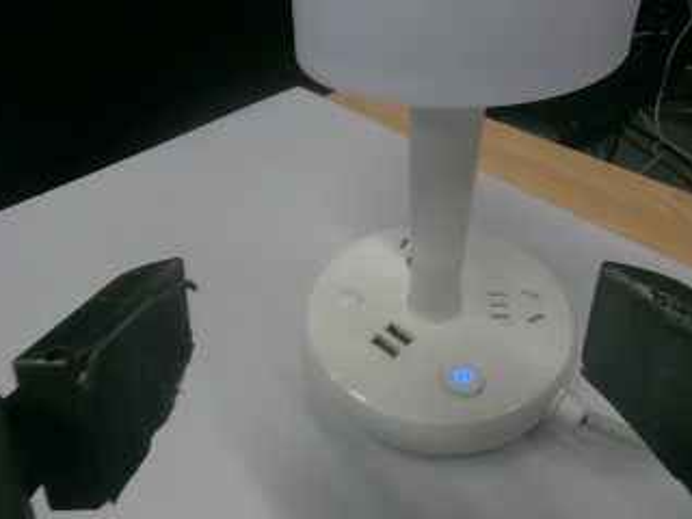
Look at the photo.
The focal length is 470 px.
Now determine: the point at column 286, row 113 or the lit blue button, which is farther from the camera? Answer in JSON.

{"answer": "point at column 286, row 113"}

At what distance from the camera does the point at column 150, row 476 appear? In mm, please. Answer in JSON.

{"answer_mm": 192}

Between the point at column 202, row 305 and the point at column 537, row 161, how far is it? In mm, please. Answer in JSON.

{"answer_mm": 277}

